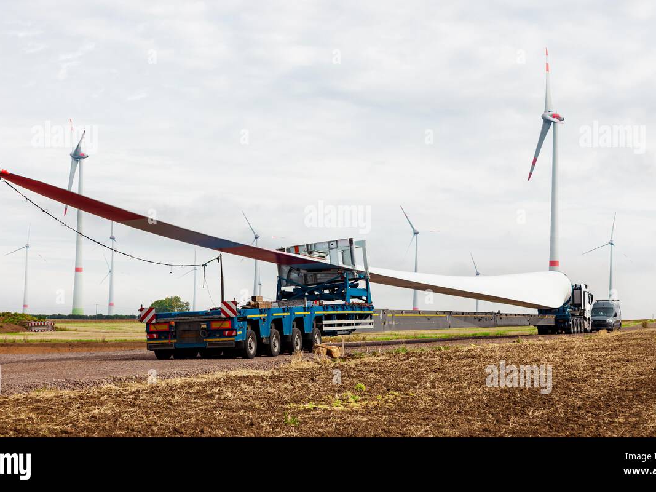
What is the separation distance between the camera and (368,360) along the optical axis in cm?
1920

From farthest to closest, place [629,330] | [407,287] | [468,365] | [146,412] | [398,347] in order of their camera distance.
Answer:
[629,330] > [407,287] > [398,347] > [468,365] > [146,412]

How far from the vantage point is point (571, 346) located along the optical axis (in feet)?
85.9

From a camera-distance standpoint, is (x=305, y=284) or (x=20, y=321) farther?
(x=20, y=321)

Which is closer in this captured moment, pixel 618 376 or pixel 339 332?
pixel 618 376

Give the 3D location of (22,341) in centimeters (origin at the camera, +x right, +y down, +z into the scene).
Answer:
(-1618, 503, 3611)

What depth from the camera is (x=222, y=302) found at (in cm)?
2099

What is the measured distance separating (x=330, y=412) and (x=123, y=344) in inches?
1025

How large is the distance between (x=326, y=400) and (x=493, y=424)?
3145 millimetres

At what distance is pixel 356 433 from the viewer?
28.7 feet

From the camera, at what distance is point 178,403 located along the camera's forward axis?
11059mm

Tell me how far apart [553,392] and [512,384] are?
1.00 m

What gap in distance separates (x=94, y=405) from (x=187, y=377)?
15.3 ft

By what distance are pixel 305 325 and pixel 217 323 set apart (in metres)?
4.29

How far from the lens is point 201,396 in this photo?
11837 millimetres

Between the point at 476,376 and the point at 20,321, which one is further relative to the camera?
the point at 20,321

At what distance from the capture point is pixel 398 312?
41.1m

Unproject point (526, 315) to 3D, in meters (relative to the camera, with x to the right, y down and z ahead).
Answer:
(14.25, 4.97, 48.40)

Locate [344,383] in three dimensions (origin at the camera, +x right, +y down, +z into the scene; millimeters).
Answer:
(343, 2829, 13934)

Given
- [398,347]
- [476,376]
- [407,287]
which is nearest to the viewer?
[476,376]

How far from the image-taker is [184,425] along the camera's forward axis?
30.3ft

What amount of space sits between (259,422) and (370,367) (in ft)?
25.9

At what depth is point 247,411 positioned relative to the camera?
1047 cm
